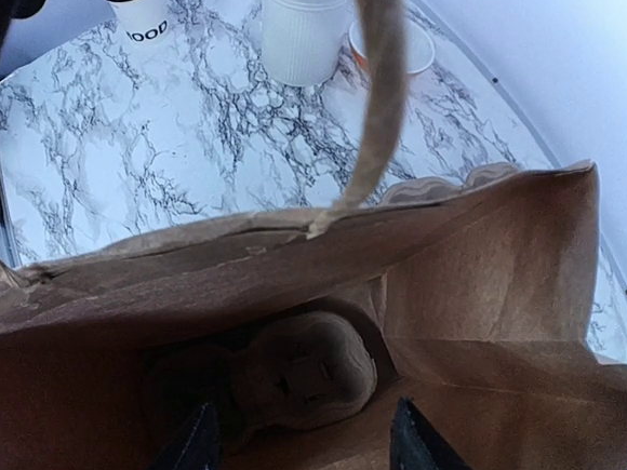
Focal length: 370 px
1. So how far away from us is pixel column 573, row 53 in this picture?
1: 190 millimetres 2: 788 millimetres 3: 94 millimetres 4: 387 millimetres
4
2. Tell me the distance from the camera to pixel column 83, row 157.
1: 404 millimetres 2: 207 millimetres
1
3. Quick one: depth of pixel column 30, row 25?
1: 1106 millimetres 2: 684 millimetres 3: 423 millimetres 4: 261 millimetres
3
4. Distance of pixel column 194, row 24 from the lens?
1: 2281 millimetres 2: 1359 millimetres 3: 810 millimetres 4: 483 millimetres
4
5. Which is further off, pixel column 278, row 335 or pixel column 521, row 256?
1: pixel column 278, row 335 2: pixel column 521, row 256
1
